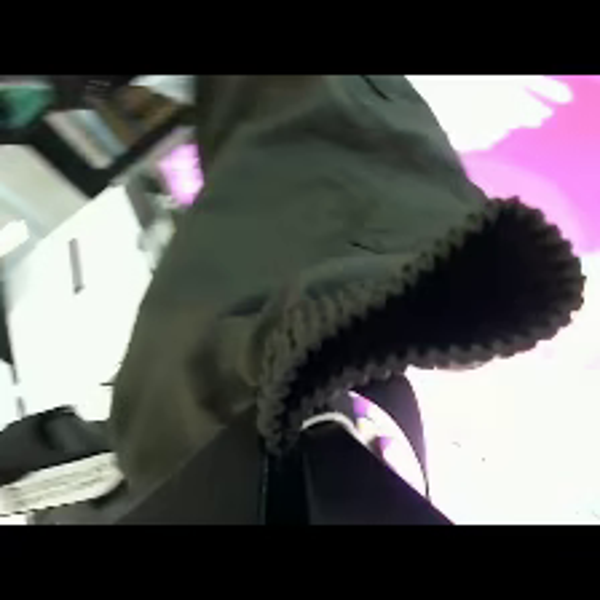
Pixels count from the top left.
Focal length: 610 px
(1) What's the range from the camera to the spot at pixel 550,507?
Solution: Approximately 527 mm.
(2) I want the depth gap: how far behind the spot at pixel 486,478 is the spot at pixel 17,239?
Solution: Approximately 492 mm.
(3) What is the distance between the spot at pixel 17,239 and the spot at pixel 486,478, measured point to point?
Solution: Approximately 846 mm.
